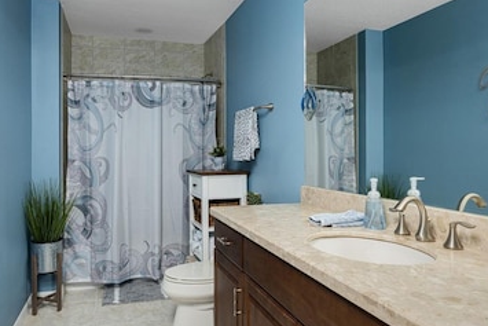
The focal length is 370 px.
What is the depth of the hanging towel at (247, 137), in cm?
275.8
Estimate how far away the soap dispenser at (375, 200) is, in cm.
141.9
